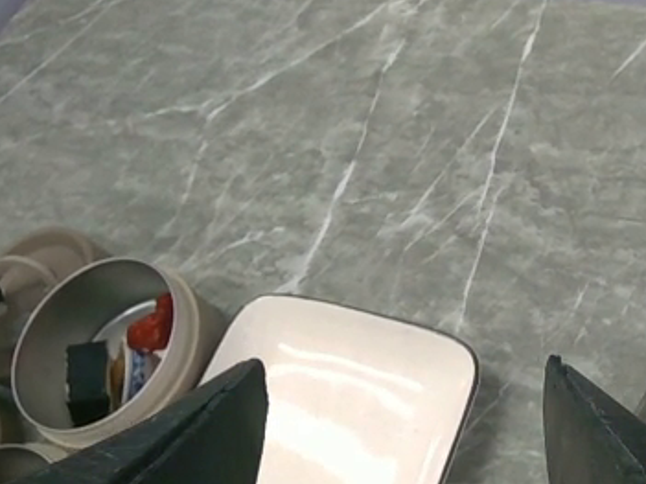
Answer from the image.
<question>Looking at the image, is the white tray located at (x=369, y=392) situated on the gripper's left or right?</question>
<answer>left</answer>
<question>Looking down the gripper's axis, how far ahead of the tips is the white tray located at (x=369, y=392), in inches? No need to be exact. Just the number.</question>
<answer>5</answer>
